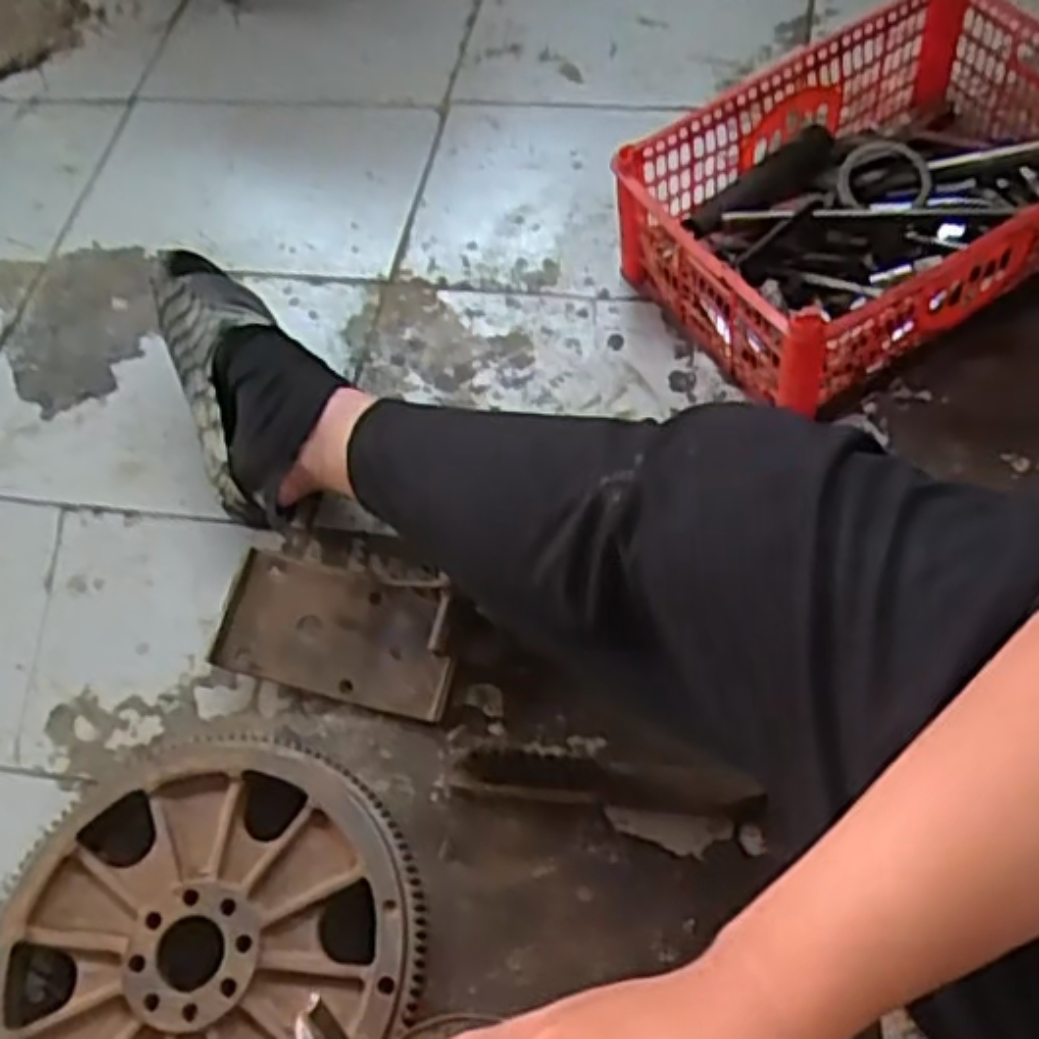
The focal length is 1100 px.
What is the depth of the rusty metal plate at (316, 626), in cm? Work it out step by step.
Endpoints: (224, 609), (452, 666)
Real span ≈ 19.8 cm
Span in pixels = √((452 − 224)² + (666 − 609)²) = 235 px
Depth = focal length × real span ÷ span in pixels = 1100 × 19.8 ÷ 235 = 92.7 cm
